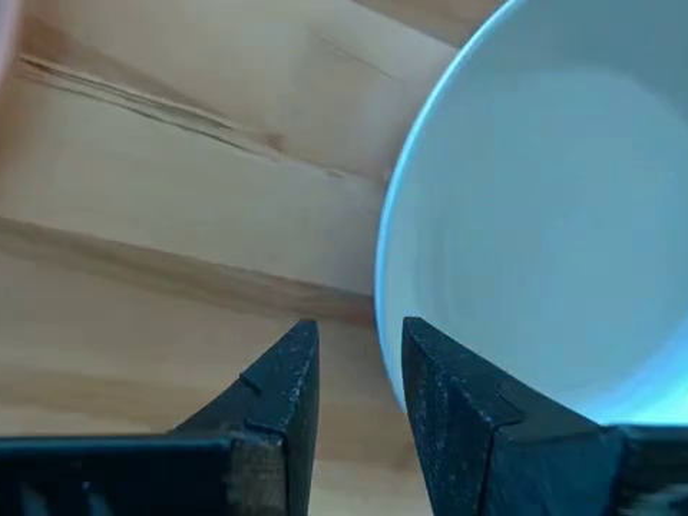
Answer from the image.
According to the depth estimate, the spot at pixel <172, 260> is 14.2 centimetres from the camera.
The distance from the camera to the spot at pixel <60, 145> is 12.4 centimetres.
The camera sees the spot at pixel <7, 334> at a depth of 13.1 centimetres.
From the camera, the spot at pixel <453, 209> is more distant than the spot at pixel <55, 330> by 3.0 centimetres.
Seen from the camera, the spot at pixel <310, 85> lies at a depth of 14.3 centimetres.
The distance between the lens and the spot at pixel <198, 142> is 13.6 centimetres.
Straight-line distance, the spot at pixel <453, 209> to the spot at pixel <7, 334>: 14.7 centimetres.
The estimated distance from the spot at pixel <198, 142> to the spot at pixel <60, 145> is 3.7 centimetres.
